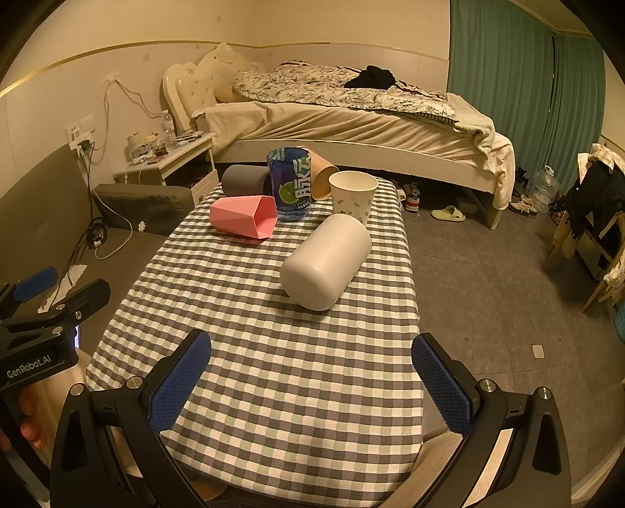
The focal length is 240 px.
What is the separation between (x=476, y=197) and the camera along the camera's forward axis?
146.7 cm

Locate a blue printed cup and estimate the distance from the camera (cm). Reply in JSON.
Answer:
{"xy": [291, 184], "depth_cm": 34.8}

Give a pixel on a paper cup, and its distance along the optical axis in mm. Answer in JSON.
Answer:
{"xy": [352, 195], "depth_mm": 319}

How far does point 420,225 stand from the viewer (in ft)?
4.206

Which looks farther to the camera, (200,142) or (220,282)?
(200,142)

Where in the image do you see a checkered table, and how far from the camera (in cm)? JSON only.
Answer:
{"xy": [297, 391], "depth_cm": 20.5}

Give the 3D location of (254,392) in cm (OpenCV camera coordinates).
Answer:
(-5.5, 12.4, 20.3)

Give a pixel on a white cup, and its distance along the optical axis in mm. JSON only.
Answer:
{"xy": [326, 262], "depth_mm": 240}

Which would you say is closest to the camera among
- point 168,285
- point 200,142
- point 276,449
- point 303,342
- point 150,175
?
point 276,449

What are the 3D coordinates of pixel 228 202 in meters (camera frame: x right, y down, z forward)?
(-0.126, -0.091, 0.342)

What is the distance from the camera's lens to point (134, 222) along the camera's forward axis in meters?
0.748

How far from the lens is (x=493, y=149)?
3.115 feet

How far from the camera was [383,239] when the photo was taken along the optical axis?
36.1 cm

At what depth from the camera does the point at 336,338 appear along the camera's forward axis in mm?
245

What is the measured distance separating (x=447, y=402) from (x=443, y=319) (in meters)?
0.917

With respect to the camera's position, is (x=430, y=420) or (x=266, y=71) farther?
(x=266, y=71)

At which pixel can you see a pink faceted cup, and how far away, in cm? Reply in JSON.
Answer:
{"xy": [244, 221], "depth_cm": 32.9}

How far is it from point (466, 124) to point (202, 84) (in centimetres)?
165.2

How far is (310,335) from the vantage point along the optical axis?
0.250 meters

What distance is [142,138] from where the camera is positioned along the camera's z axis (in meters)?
0.977

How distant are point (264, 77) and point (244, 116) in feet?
1.477

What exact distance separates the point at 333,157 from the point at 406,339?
117.3 cm

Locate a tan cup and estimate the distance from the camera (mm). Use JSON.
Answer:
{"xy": [322, 176], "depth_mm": 419}
